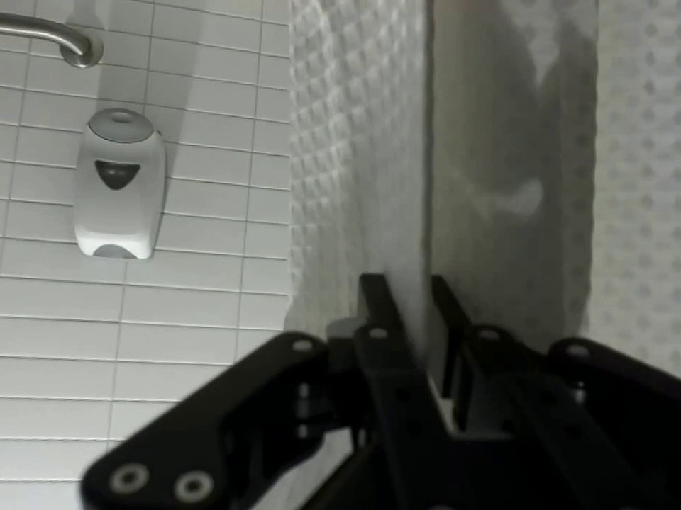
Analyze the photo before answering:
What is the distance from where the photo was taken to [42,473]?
96.7cm

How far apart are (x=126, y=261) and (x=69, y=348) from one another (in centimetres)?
20.1

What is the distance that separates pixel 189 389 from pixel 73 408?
223 millimetres

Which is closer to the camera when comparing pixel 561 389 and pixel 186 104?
pixel 561 389

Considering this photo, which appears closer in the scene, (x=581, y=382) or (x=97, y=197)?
(x=581, y=382)

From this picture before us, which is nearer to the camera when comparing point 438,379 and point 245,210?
point 438,379

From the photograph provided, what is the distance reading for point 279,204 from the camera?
1125 mm

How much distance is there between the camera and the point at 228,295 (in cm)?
108.4

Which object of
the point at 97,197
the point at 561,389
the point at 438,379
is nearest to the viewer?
the point at 561,389

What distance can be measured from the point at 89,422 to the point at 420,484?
1097mm

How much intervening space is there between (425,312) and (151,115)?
3.489 ft

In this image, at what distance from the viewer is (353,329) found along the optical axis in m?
0.135

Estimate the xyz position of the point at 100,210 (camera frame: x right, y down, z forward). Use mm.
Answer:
(-451, -85, 952)

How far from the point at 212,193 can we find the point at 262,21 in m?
0.405

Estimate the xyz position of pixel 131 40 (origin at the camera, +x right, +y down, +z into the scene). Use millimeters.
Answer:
(-441, -455, 1074)

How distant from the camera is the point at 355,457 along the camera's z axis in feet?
0.298

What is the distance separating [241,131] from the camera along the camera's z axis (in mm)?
1114

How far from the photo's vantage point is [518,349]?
0.124m

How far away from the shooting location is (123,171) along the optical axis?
96.4cm

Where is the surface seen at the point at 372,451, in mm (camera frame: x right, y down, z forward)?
(5, 33, 88)

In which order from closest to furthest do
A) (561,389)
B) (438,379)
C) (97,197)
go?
1. (561,389)
2. (438,379)
3. (97,197)

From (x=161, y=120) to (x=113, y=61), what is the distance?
155 millimetres

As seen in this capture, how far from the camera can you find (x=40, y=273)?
0.980m
